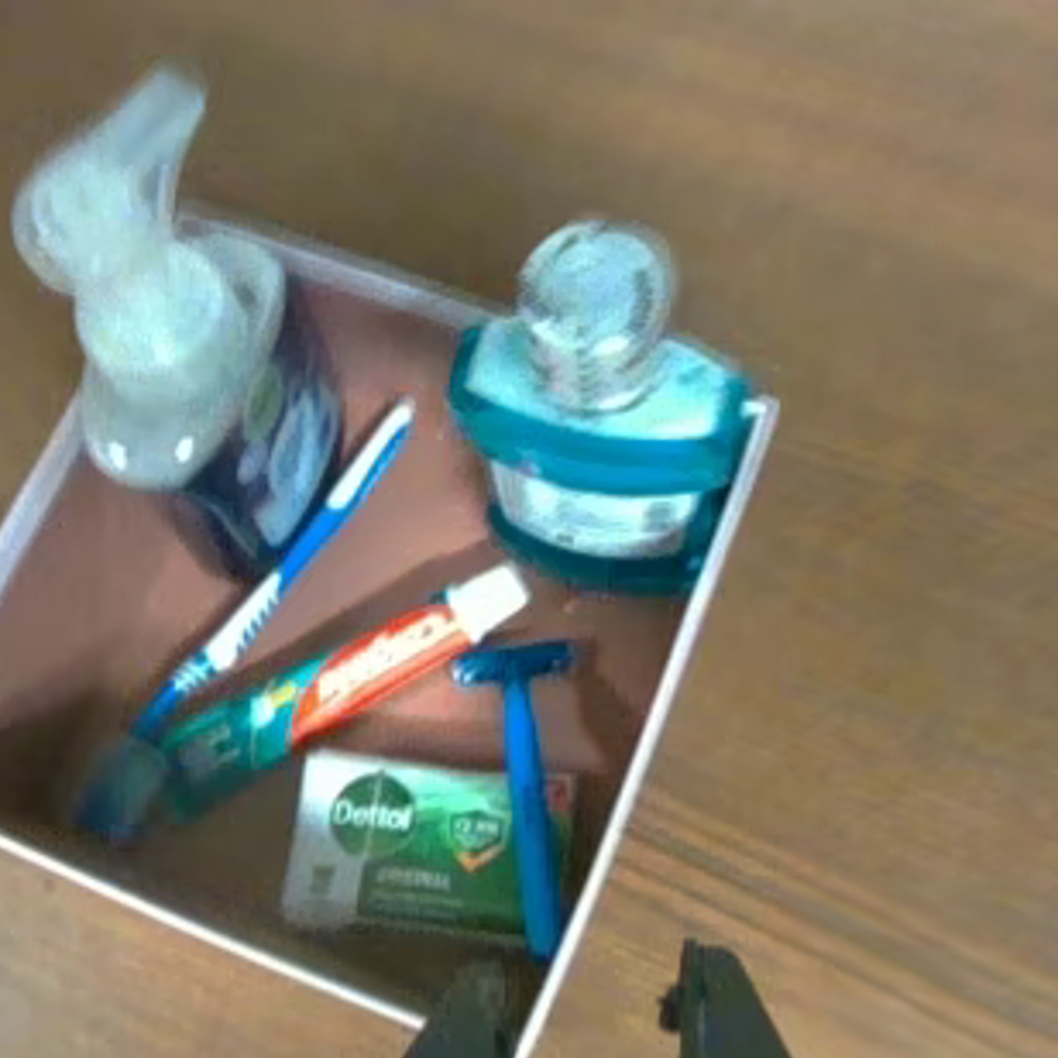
Q: A curtain drawn sideways across the camera's view hides the green packet located at (403,826) sooner than the teal mouthwash bottle located at (602,413). Was it drawn from the right or left?
[A] right
[B] left
A: B
Q: If a cloth were dragged sideways across the view toward the right, which would be the final one it met, the toothpaste tube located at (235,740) or the teal mouthwash bottle located at (602,413)?
[A] the teal mouthwash bottle
[B] the toothpaste tube
A: A
Q: If the camera image were flipped horizontally, on which side of the toothpaste tube would the green packet located at (403,826) appear, left or right?
[A] left
[B] right
A: A
